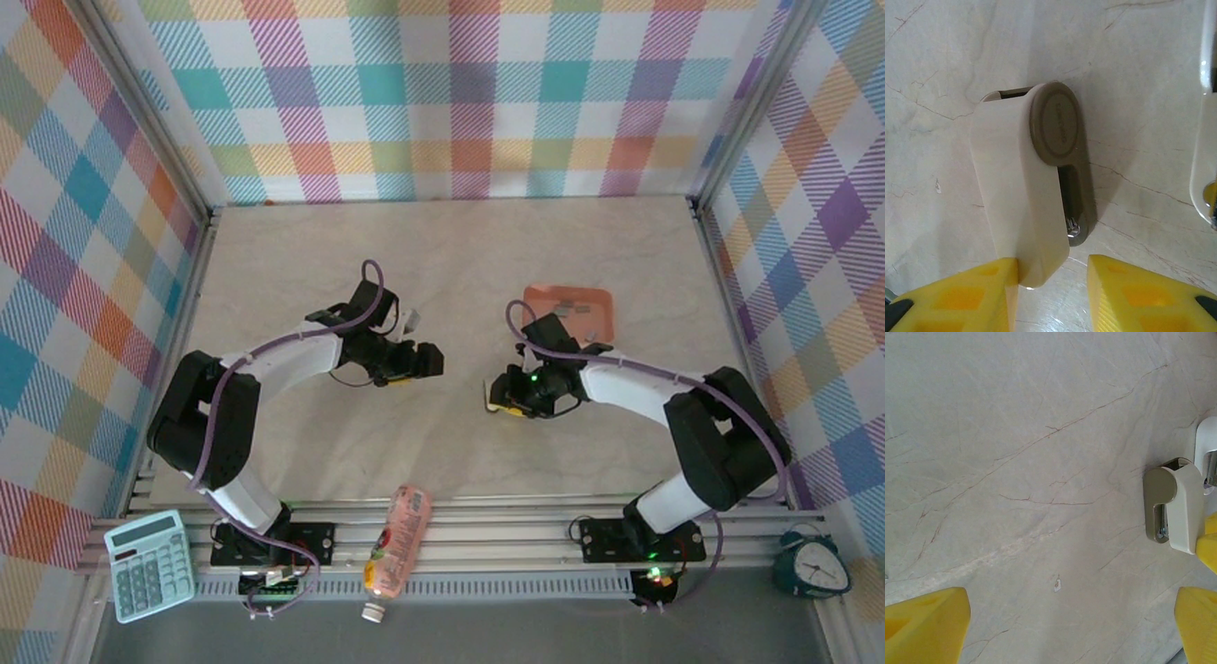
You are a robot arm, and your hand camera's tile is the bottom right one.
(1) gripper axis vs the stapler at [1181, 508]: inside 4 centimetres?
Solution: no
(2) By how much should the gripper move forward to bring its tips level with the stapler at [1181, 508] in centimeters?
Solution: about 8.7 centimetres
